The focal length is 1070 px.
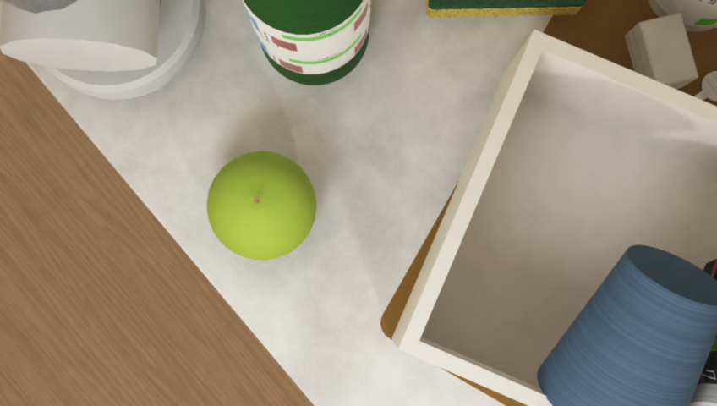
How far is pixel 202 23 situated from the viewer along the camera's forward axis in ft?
2.387

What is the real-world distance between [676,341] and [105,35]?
1.168ft

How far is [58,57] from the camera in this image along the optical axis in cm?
64.8

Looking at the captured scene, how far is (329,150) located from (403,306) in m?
0.118

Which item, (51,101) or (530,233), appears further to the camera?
(51,101)

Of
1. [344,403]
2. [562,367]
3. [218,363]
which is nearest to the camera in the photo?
[562,367]

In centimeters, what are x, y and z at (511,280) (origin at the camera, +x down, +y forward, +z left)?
(5.2, 72.4, -10.3)

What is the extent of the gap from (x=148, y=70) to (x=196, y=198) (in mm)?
93

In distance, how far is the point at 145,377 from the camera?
5.011 ft

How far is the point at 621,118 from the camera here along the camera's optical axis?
69.4 cm

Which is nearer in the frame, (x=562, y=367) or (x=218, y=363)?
(x=562, y=367)

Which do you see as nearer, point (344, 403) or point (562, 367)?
point (562, 367)

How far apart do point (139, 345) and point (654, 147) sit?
3.222 ft

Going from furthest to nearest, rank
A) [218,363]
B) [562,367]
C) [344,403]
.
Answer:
[218,363], [344,403], [562,367]

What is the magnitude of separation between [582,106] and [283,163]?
201 millimetres

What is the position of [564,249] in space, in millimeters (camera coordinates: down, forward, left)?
(32, 725, -140)

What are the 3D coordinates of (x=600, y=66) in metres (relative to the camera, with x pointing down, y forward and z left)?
(-0.079, 0.616, -0.140)

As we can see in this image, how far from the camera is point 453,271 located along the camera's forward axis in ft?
2.375

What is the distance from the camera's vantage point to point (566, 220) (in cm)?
72.7

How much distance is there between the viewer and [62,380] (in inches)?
60.12

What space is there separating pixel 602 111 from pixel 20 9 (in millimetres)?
366

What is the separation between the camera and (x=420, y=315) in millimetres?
605

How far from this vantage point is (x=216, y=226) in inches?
26.78
